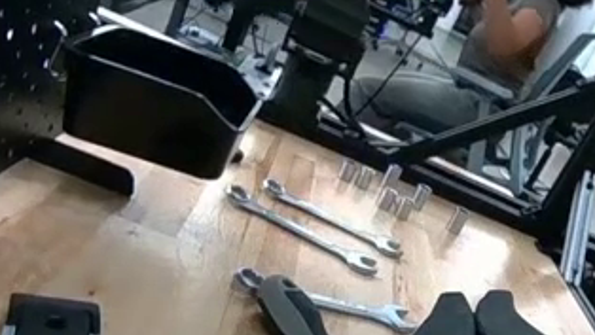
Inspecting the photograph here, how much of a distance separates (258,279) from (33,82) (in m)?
0.191

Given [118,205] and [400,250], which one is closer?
[118,205]

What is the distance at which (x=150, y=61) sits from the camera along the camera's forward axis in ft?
1.575

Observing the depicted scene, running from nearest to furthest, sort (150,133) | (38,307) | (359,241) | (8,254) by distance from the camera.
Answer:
(38,307) → (8,254) → (150,133) → (359,241)

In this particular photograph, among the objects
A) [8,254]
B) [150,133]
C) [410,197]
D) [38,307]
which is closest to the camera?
[38,307]

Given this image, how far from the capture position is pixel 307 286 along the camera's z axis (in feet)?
1.499

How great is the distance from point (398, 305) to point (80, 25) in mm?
307

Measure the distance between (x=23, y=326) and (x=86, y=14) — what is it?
243mm

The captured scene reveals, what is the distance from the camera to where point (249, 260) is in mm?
461

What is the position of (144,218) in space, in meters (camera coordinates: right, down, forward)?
(-0.105, 0.037, 0.462)

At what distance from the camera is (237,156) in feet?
2.084

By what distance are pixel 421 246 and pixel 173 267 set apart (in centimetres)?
27.1

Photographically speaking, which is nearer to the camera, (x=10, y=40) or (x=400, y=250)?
(x=10, y=40)

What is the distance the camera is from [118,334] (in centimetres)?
34.5

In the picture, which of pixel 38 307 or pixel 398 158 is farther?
pixel 398 158

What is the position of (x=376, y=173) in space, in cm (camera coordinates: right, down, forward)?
(9.8, 0.7, 75.6)

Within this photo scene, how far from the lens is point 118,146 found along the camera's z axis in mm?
438

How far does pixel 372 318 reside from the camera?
17.52 inches

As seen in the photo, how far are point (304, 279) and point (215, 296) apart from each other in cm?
8.2

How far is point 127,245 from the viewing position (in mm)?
426

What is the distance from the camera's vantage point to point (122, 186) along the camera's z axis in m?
0.484

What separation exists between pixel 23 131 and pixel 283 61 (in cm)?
37.9

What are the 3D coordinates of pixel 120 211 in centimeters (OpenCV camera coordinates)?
(-12.1, 3.2, 46.1)
